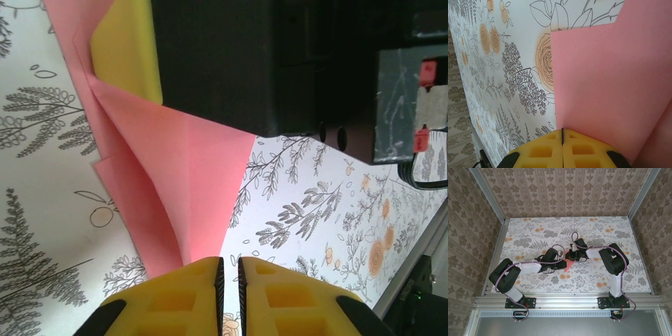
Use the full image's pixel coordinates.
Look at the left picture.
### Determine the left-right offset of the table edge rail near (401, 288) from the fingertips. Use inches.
Close to 9.0 inches right.

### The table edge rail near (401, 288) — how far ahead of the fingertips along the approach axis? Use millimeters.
183 millimeters forward.

